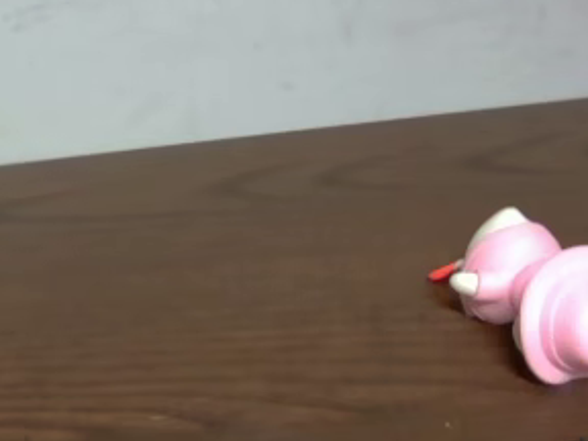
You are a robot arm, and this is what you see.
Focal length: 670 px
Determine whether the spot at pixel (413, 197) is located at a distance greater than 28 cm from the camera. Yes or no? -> Yes.
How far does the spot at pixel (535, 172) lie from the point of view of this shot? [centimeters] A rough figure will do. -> 51 cm.
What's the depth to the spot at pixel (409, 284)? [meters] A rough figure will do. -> 0.41 m.
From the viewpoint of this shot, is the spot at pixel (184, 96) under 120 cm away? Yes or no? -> Yes.
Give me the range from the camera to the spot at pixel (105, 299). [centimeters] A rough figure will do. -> 42 cm.
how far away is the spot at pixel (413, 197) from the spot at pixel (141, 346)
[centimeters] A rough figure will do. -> 23 cm.
